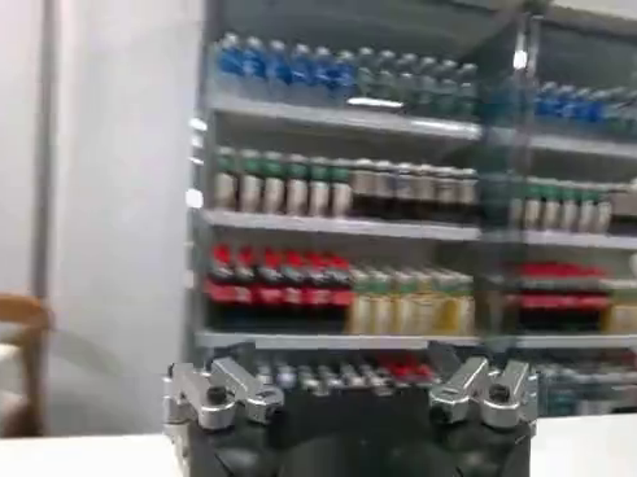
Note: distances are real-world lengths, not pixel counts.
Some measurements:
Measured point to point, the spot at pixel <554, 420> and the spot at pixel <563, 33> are 1.27 metres apart.
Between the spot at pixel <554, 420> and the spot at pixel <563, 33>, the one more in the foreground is the spot at pixel <554, 420>.
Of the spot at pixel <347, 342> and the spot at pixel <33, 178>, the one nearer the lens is the spot at pixel <347, 342>.
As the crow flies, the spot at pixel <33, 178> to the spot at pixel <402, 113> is 1.43 metres.
